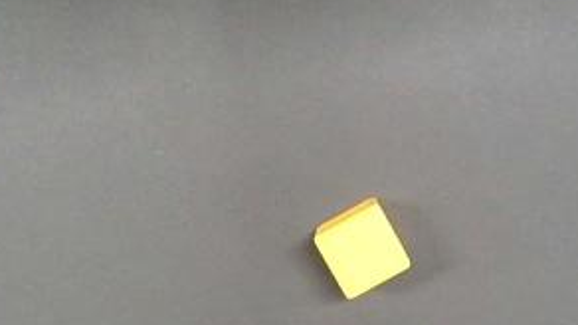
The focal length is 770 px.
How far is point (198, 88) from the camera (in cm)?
55.7
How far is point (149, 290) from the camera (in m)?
0.58
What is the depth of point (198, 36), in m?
0.55
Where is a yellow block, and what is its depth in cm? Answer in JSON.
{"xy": [359, 244], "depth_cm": 52.3}
